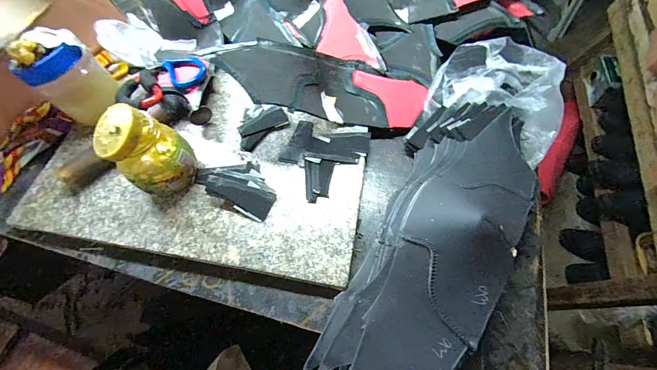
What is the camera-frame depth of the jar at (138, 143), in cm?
32.0
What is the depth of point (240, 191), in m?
0.337
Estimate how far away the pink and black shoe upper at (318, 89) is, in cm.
37.6
